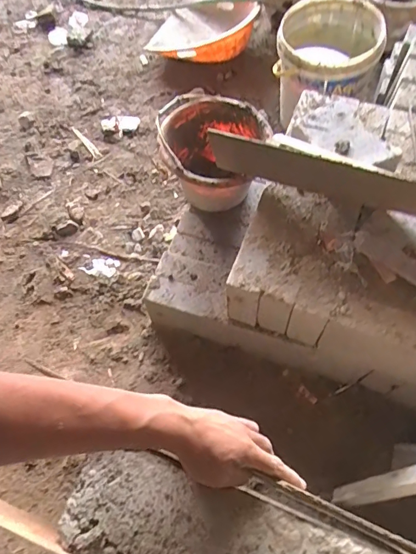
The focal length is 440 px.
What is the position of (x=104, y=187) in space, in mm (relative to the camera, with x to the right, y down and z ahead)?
(-366, -315, 1540)

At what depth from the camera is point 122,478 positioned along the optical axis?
0.504m

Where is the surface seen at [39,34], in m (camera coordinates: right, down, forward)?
(-0.738, -1.063, 1.910)

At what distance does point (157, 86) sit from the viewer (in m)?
1.707

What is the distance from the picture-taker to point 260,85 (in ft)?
5.547

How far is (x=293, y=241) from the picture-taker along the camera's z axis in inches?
37.21

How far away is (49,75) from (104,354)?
1250 millimetres

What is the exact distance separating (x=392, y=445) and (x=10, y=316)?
1.136 metres

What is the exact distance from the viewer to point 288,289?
0.909m

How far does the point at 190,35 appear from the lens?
1767mm

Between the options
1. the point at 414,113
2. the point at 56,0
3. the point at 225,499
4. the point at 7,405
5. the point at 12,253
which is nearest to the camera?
the point at 7,405

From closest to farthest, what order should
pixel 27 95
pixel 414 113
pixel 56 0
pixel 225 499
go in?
1. pixel 225 499
2. pixel 414 113
3. pixel 27 95
4. pixel 56 0

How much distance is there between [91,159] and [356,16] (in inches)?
39.05

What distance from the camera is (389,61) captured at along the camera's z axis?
1480 millimetres

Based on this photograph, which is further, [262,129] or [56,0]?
[56,0]

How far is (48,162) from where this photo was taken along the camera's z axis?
62.80 inches

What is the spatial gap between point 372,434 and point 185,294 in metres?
0.614

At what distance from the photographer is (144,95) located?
1.722m

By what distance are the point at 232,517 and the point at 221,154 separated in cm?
81.4

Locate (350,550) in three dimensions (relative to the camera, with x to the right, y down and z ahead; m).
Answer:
(0.151, 0.290, 0.462)

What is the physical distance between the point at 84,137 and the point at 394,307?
127.8 centimetres

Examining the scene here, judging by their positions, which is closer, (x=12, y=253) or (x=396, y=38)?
(x=12, y=253)

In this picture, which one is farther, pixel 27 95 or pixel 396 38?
pixel 27 95
